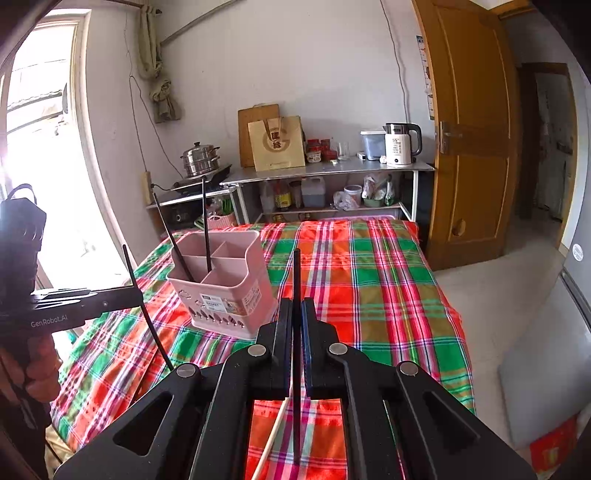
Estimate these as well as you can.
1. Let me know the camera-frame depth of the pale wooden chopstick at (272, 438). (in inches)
7.5 inches
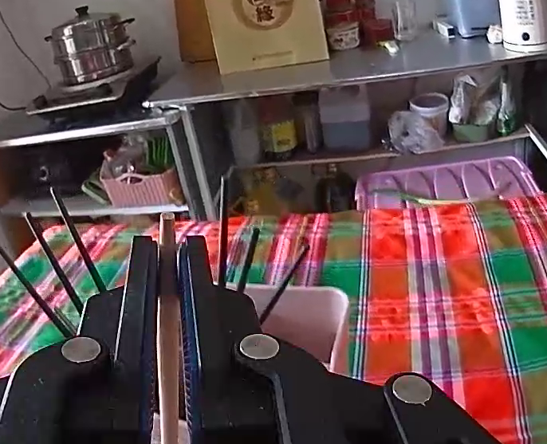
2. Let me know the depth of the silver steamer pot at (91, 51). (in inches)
51.2 inches
